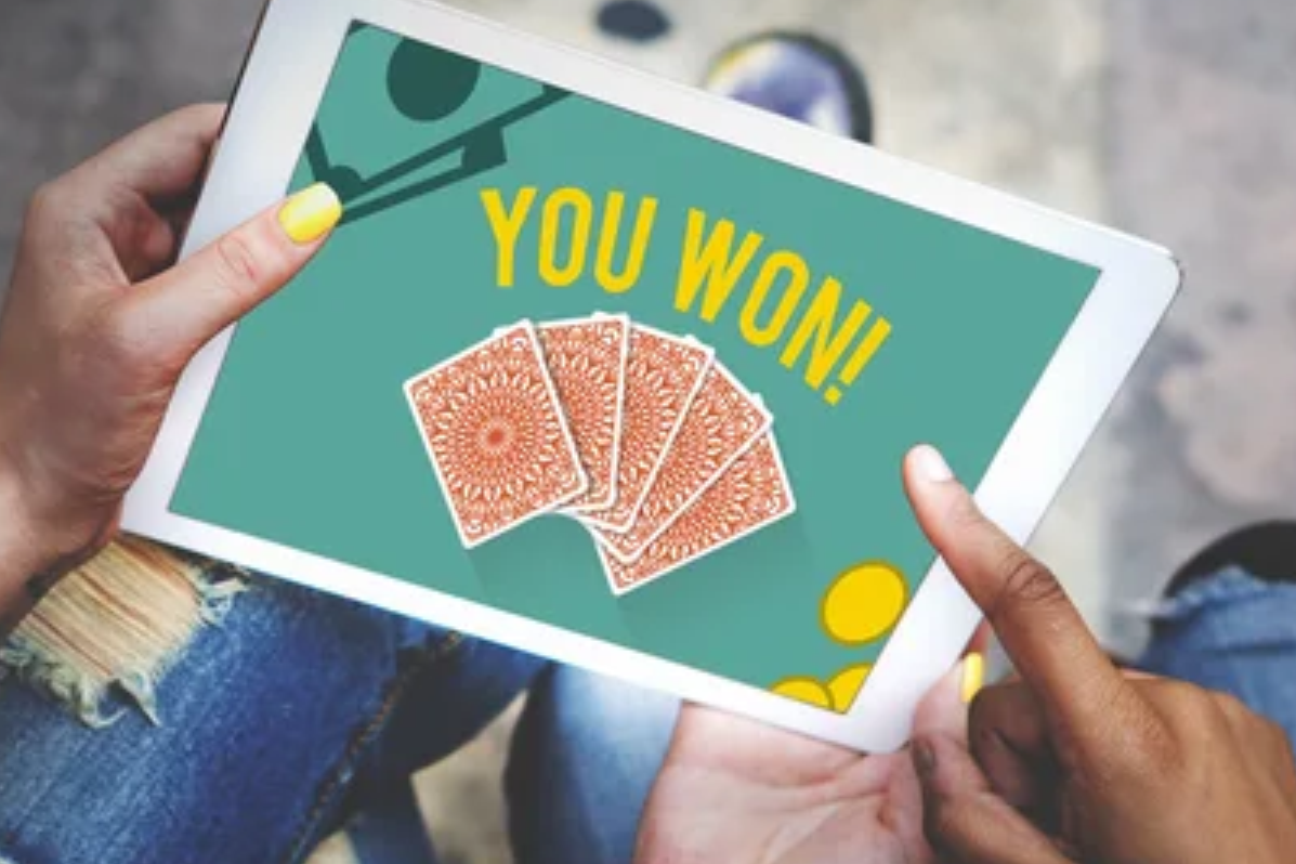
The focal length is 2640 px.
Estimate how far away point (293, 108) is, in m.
0.634
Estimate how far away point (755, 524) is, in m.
0.686
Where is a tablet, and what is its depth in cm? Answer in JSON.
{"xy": [631, 368], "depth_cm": 66.6}
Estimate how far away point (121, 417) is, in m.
0.655
